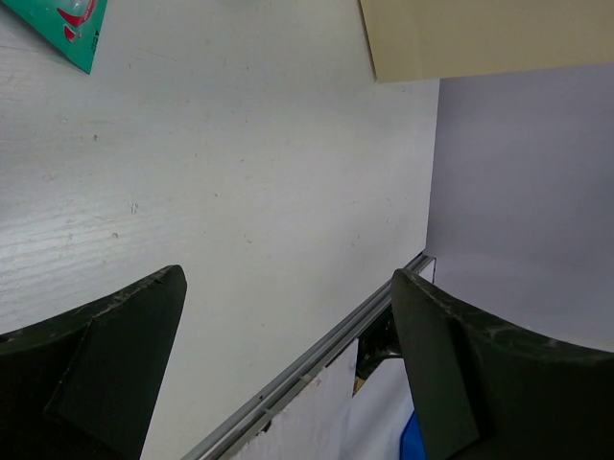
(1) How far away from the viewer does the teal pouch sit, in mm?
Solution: 167 millimetres
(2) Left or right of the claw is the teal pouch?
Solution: left
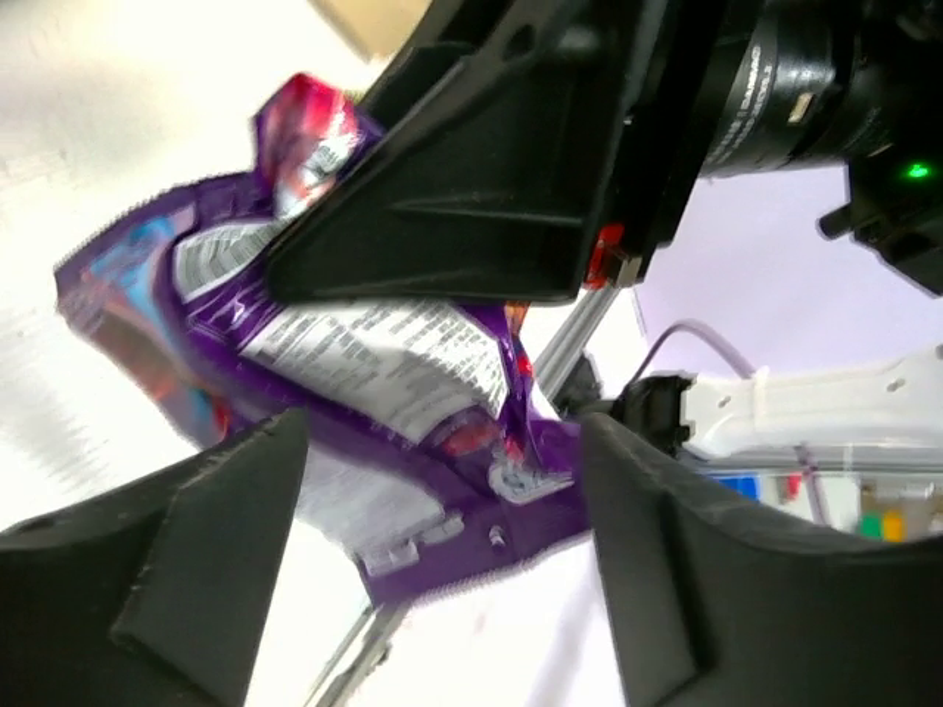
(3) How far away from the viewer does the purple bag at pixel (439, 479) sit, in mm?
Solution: 173 millimetres
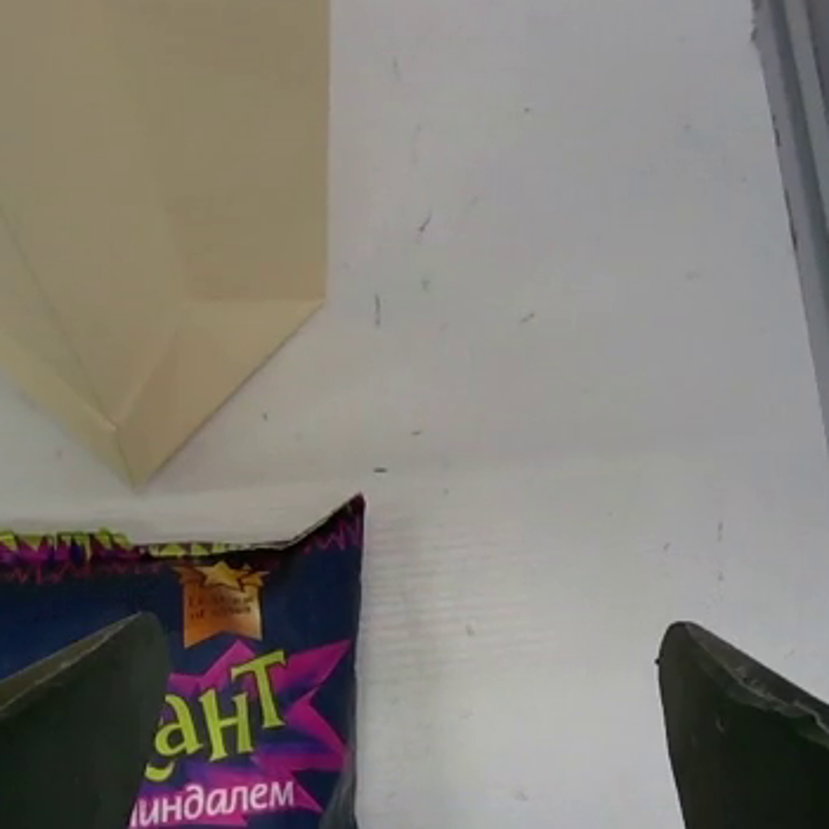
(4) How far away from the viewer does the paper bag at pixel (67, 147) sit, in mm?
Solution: 190 millimetres
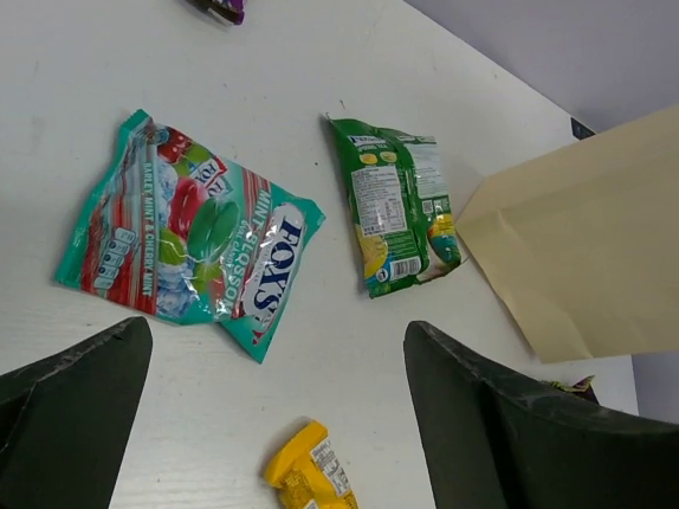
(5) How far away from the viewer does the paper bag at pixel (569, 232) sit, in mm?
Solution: 438 millimetres
